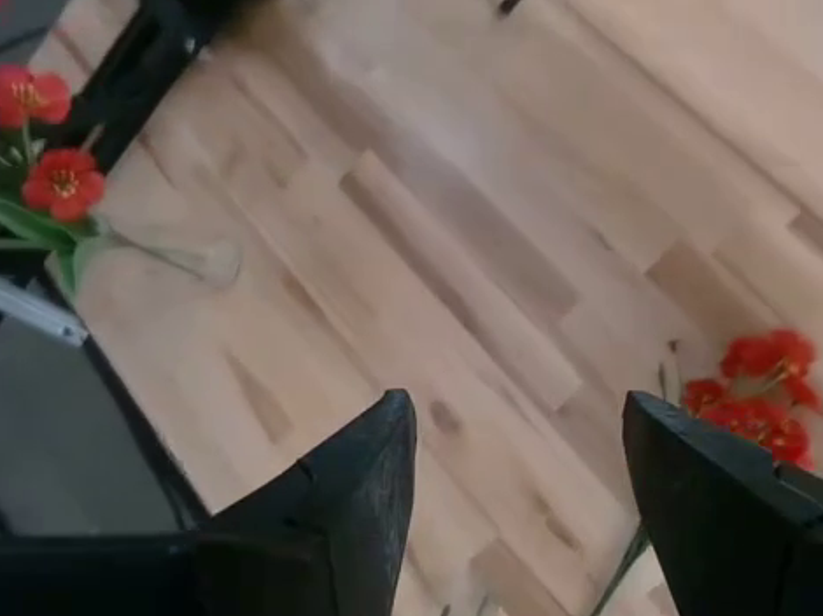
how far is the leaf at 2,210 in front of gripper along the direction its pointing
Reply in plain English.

The remaining forward travel before the fingers are even with the leaf at 2,210 is 21.8 centimeters.

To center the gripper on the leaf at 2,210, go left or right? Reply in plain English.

The leaf at 2,210 lies to the gripper's left.

